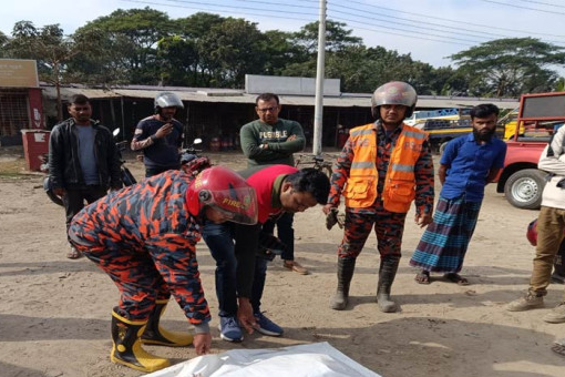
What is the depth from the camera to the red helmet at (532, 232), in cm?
436.7
